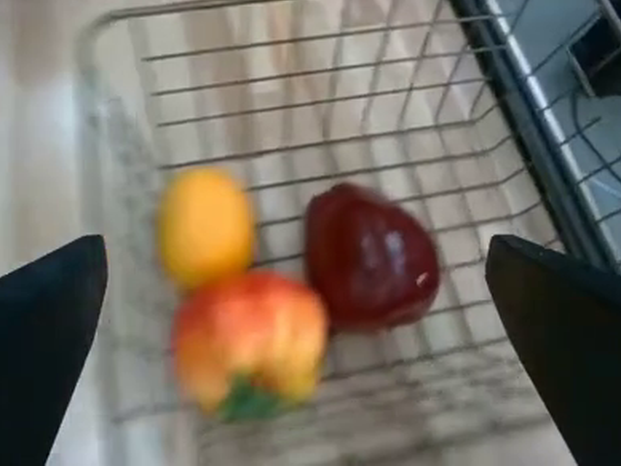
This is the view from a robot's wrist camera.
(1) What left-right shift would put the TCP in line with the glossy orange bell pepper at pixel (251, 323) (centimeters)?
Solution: 1.6 centimeters left.
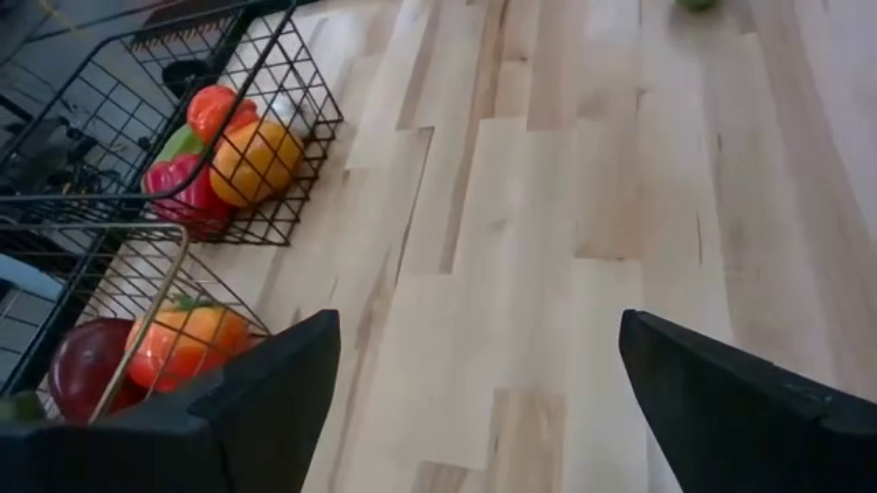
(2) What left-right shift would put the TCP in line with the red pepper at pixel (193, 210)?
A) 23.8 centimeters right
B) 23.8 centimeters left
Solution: B)
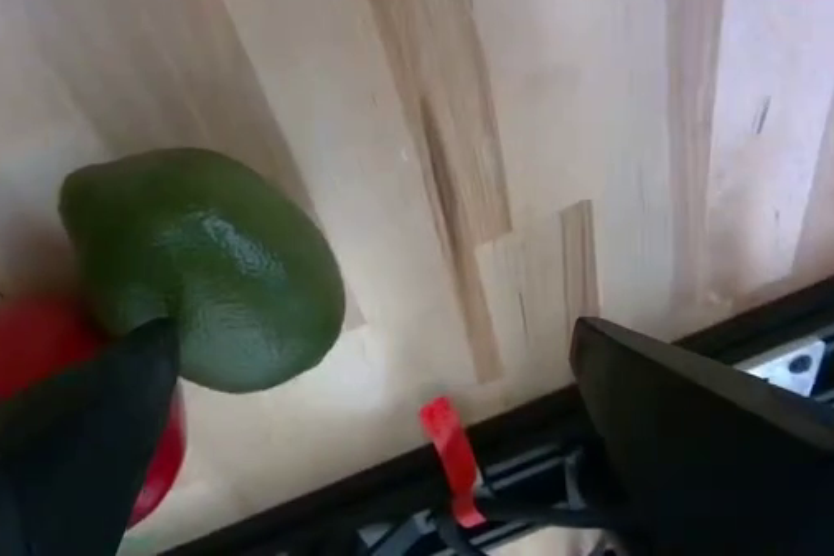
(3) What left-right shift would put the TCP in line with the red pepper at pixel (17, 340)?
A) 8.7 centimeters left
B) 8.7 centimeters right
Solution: A)
